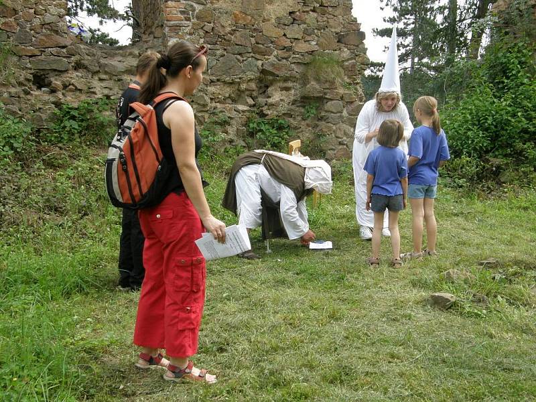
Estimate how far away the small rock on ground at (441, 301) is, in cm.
359.0
